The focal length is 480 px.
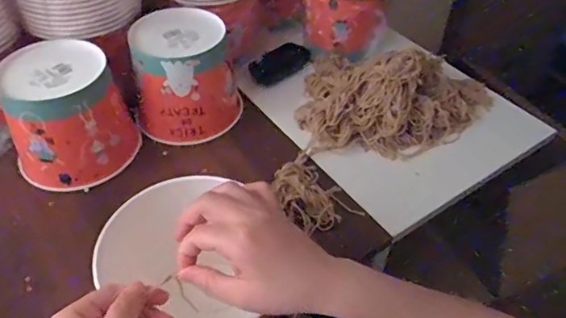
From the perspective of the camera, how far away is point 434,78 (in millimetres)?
761

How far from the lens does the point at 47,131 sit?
1.922ft

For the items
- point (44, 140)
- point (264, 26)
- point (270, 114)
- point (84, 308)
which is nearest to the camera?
point (84, 308)

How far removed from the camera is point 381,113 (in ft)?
2.279

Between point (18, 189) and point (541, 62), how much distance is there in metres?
0.791

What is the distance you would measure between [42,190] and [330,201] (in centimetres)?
38.4

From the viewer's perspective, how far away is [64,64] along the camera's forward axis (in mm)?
626

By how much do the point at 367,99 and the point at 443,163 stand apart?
146 millimetres

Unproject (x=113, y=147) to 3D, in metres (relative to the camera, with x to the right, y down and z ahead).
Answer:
(-0.226, -0.016, 0.642)

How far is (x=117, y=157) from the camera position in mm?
652

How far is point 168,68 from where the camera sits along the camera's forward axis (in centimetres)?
63.8

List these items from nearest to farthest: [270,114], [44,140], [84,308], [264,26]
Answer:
[84,308] → [44,140] → [270,114] → [264,26]

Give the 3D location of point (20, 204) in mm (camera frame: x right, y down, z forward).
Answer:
(-345, 60, 632)

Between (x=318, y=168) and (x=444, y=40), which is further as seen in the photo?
(x=444, y=40)

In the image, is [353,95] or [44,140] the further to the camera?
[353,95]

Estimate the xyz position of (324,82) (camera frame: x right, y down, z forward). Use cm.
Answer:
(6.9, -12.7, 79.9)

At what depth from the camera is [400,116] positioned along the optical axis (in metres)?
0.698

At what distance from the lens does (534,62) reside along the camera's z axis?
765 millimetres

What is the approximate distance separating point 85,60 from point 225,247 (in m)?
0.420

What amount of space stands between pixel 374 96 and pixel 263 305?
0.430m

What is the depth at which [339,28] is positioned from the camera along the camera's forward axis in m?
0.814

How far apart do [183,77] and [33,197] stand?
255mm

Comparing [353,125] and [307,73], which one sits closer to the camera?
[353,125]
